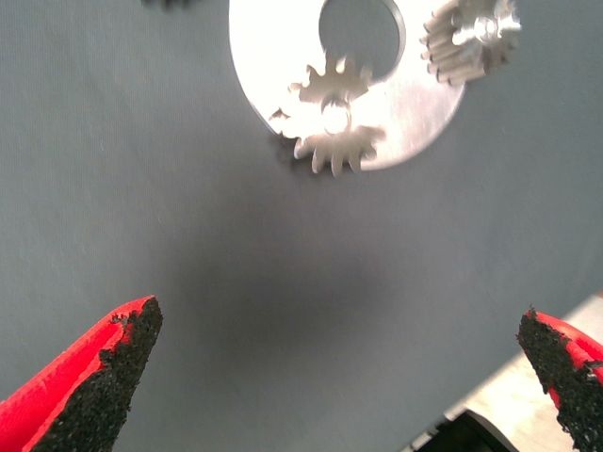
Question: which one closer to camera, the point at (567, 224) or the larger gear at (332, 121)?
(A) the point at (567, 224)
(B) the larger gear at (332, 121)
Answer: (B) the larger gear at (332, 121)

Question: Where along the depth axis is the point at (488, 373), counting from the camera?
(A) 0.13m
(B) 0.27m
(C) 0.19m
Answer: (B) 0.27m

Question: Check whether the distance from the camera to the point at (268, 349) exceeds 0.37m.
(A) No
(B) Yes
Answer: (A) No

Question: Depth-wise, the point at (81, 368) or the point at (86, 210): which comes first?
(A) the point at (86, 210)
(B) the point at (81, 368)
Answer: (B) the point at (81, 368)

